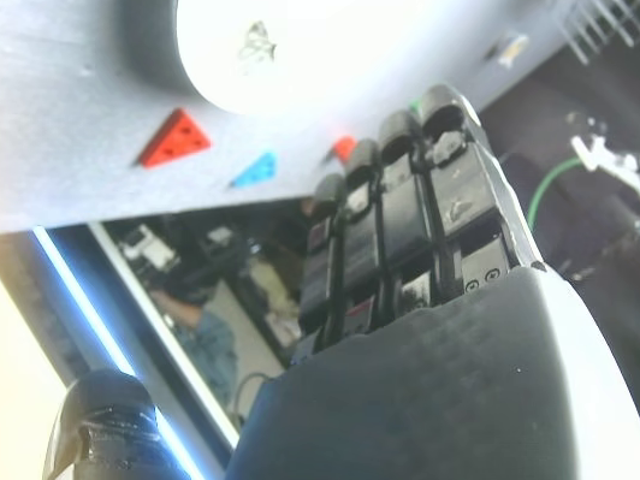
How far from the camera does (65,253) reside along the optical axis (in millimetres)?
572

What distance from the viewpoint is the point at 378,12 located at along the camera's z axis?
310mm

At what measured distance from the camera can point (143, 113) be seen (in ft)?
0.843

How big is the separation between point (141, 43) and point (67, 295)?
43.7 cm

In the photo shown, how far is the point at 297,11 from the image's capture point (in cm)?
25.8

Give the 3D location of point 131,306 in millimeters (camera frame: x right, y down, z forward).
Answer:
(-274, 98, 598)

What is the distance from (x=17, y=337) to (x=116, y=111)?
1.265 feet

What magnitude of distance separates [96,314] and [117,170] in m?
0.337

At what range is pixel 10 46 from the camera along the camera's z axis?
17.3 centimetres

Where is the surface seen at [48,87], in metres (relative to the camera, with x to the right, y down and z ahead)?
(-0.127, -0.072, 0.200)

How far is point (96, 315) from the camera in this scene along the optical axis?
0.547 m

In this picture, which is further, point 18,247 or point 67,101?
point 18,247

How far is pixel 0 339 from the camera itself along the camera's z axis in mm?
476

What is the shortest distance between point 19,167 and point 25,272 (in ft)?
1.174

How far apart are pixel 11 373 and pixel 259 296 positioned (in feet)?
6.302

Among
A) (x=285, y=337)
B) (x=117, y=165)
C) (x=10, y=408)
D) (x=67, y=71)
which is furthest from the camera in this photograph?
(x=285, y=337)

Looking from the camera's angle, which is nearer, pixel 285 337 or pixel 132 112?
pixel 132 112

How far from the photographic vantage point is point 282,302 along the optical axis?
2.387 metres

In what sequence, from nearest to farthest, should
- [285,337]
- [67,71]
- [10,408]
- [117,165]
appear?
[67,71]
[117,165]
[10,408]
[285,337]

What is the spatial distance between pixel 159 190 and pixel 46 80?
15.8cm

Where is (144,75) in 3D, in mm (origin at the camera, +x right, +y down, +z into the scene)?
(-95, -89, 230)

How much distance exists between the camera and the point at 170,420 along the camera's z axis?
53.8 cm
